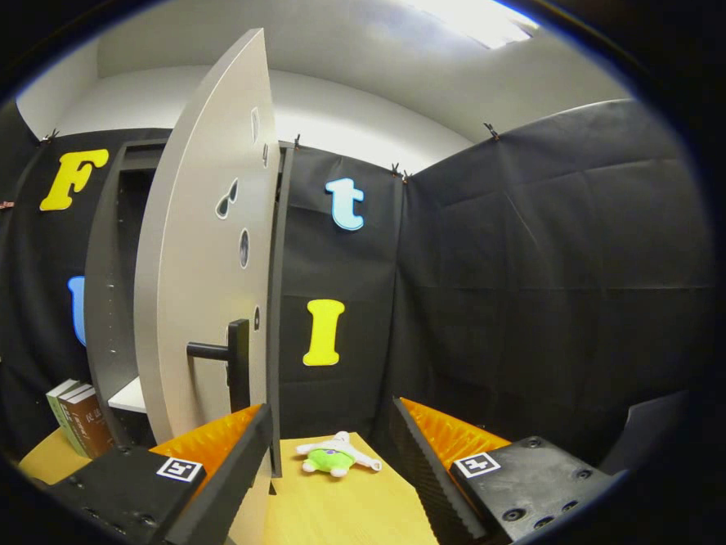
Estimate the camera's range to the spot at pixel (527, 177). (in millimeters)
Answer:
Looks like 776 millimeters.
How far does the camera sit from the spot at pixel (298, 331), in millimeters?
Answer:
Estimated at 1066 millimeters.
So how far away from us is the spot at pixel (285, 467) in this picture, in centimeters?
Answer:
Looks like 60.1 centimeters.
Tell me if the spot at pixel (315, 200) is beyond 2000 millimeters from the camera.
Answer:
No
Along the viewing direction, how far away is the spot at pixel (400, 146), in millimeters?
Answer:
1825 millimeters from the camera.
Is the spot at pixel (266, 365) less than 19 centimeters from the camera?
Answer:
No
